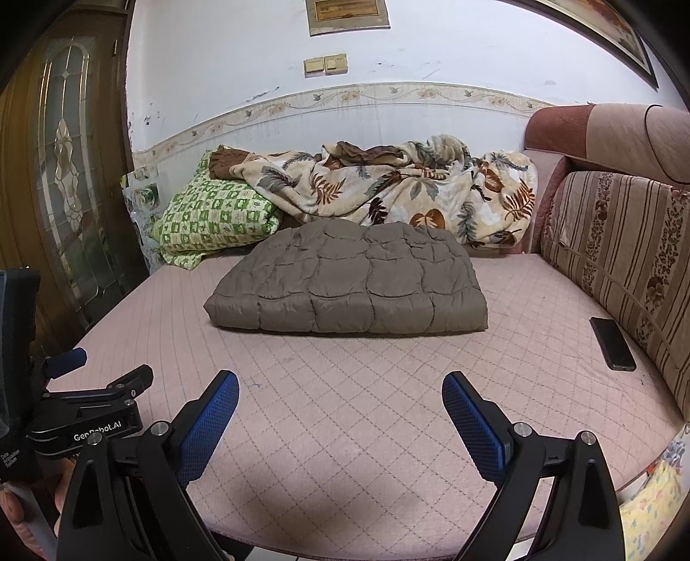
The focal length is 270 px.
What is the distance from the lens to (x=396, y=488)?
0.740 ft

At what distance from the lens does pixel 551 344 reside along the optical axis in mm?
362

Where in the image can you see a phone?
(613, 343)

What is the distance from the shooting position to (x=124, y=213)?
36.87 inches

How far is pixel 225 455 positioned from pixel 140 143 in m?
1.522

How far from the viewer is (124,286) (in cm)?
100.4

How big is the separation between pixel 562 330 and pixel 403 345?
1.111 feet

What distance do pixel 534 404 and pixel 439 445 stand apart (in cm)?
15.6

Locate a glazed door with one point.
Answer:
(65,194)

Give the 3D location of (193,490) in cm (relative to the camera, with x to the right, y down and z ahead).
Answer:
(-17.9, 23.6, 22.3)

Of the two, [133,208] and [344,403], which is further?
[133,208]

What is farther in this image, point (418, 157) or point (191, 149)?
point (191, 149)

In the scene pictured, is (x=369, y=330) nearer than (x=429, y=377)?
No

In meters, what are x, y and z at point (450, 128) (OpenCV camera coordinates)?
(0.433, -0.665, 0.823)

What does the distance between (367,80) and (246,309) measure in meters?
0.960

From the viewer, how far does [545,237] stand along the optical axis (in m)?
0.647

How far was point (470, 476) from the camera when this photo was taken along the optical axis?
219mm

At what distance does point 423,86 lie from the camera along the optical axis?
751 mm

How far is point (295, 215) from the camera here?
2.464 ft
